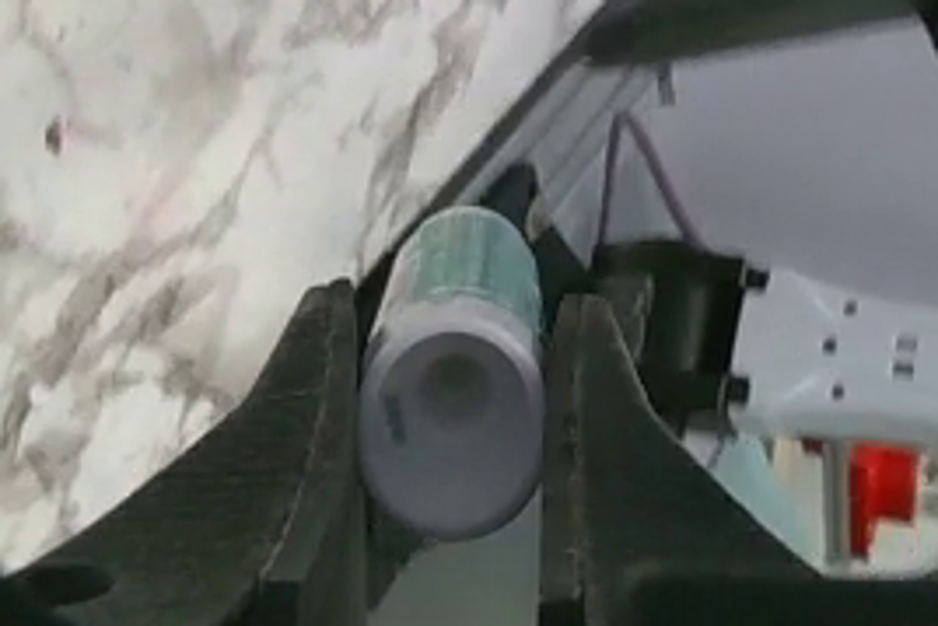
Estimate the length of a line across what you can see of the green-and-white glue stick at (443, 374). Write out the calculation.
Actual size ≈ 1.6 cm
Edge pixels: (362, 374), (540, 374)
Apparent size = 540 − 362 = 178 px
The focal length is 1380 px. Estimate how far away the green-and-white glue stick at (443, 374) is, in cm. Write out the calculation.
Distance from the camera = focal length × actual size / apparent size = 1380 × 1.6 / 178 = 12.4 cm
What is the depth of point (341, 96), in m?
0.55
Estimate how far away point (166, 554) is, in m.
0.08
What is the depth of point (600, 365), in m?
0.12
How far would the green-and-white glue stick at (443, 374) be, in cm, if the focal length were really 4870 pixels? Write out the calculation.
Distance from the camera = focal length × actual size / apparent size = 4870 × 1.6 / 178 = 43.8 cm
